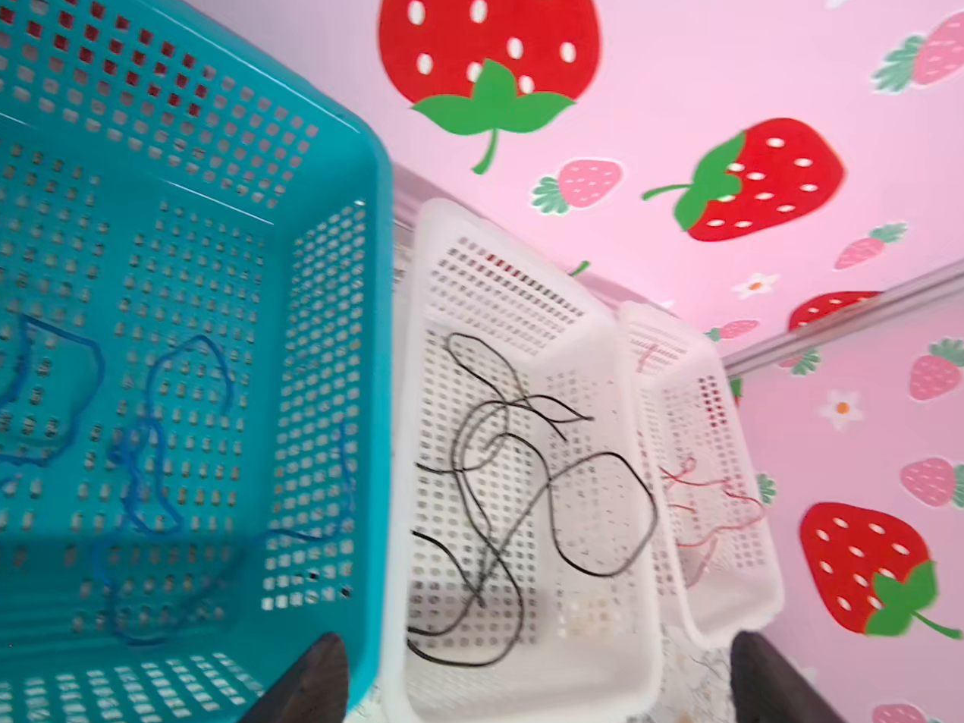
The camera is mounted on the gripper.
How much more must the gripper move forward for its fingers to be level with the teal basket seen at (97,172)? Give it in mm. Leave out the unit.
284
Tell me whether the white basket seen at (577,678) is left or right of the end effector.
right
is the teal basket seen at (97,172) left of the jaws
yes
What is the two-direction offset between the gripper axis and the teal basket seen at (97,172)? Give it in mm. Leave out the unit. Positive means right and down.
(-279, -47)
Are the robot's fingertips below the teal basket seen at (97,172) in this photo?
yes
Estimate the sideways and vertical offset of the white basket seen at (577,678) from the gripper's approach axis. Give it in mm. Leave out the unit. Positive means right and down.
(30, 297)
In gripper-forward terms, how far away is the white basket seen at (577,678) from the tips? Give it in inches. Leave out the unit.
7.7
